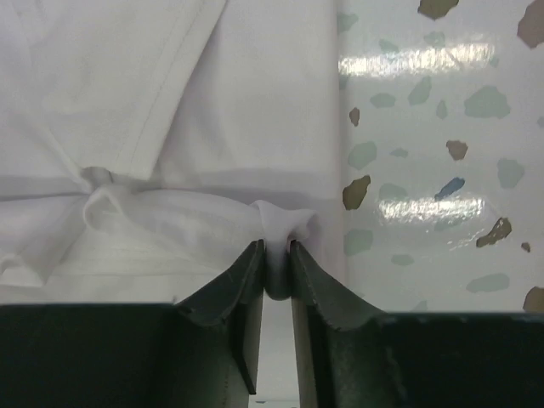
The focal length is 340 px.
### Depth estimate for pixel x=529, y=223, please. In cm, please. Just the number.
16.5

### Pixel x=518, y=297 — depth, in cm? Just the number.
17.8

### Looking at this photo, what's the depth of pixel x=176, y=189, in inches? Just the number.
7.1

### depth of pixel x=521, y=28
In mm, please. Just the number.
142

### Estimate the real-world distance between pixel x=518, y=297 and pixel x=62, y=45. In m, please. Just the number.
0.269

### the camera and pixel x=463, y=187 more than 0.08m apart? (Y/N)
Y.

